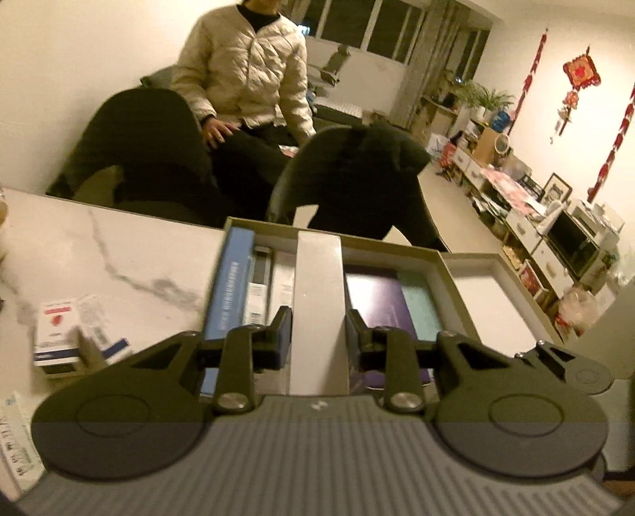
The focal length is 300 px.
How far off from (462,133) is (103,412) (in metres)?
3.708

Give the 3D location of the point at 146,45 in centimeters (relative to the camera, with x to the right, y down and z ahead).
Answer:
(-71.4, -84.1, 86.2)

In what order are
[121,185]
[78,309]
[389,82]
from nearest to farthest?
1. [78,309]
2. [121,185]
3. [389,82]

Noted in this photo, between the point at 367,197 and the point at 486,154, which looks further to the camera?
the point at 486,154

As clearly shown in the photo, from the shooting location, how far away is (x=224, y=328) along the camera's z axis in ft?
0.628

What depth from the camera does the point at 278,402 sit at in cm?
6.1

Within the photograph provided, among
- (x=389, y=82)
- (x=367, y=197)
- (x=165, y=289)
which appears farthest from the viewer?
(x=389, y=82)

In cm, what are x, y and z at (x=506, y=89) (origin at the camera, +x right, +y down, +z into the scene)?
(215.9, -182.3, 253.4)

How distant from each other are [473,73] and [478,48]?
1.362ft

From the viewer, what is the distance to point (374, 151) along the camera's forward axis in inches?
28.81

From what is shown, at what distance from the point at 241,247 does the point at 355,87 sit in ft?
14.436

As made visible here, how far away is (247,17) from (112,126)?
1.844 ft

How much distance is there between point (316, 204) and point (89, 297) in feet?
2.059

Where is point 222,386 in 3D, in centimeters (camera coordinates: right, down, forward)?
(-2.4, 3.4, 6.5)

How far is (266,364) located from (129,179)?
106.4 cm

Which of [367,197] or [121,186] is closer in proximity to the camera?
[367,197]

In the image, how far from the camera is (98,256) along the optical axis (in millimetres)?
326

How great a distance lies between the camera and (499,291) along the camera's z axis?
0.494 meters

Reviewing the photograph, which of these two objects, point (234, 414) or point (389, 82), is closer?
point (234, 414)

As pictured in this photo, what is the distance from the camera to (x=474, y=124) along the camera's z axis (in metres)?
2.802

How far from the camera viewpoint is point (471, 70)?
3282 mm

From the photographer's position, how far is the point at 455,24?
3.172 metres

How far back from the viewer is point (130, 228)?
38.2cm
